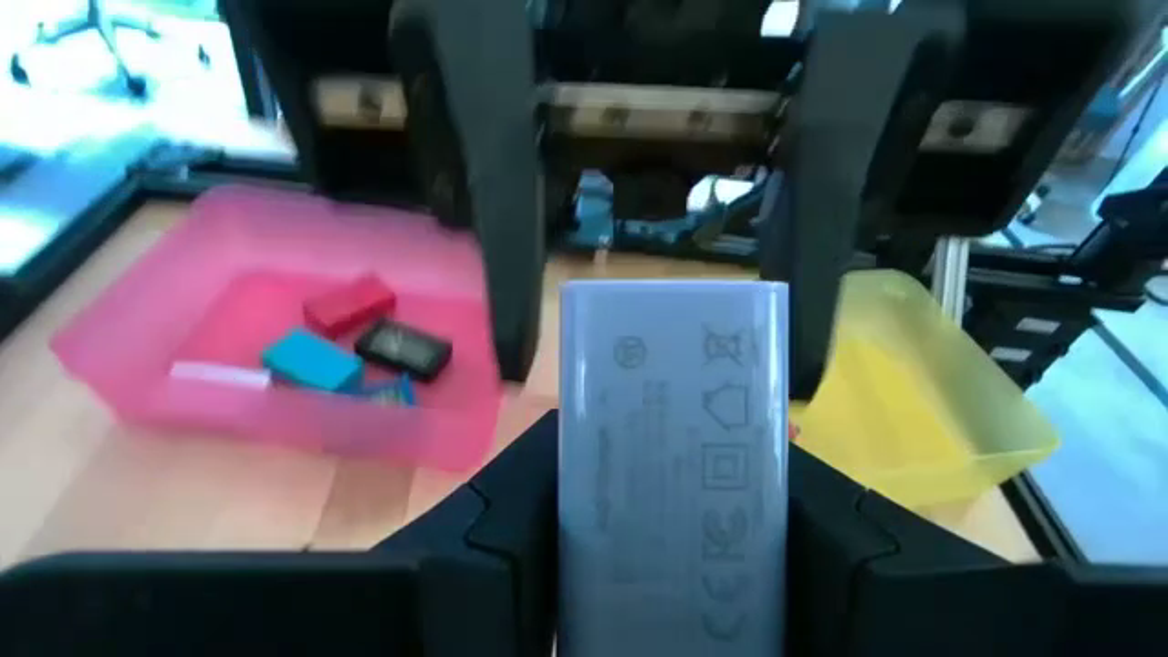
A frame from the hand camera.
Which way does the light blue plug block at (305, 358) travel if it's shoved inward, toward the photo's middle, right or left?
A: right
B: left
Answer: A
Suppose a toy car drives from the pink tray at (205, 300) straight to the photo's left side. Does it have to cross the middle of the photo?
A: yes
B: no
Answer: B
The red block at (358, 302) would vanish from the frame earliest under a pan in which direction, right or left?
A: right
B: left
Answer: A
